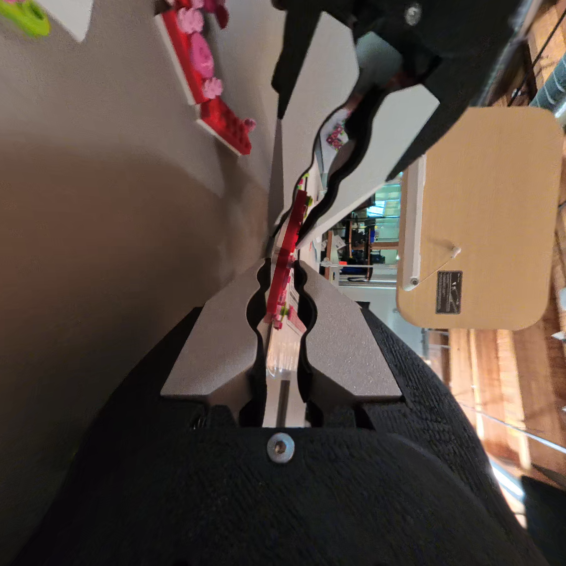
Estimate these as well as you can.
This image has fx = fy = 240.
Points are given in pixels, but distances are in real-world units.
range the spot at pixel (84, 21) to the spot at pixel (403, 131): 132 millimetres.
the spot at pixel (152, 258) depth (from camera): 106 millimetres.
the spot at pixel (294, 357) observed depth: 343 millimetres.
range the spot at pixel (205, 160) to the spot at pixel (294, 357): 279 millimetres.
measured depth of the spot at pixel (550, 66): 3232 millimetres.
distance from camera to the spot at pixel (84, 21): 77 millimetres.
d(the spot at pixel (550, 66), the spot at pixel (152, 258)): 5666 millimetres.
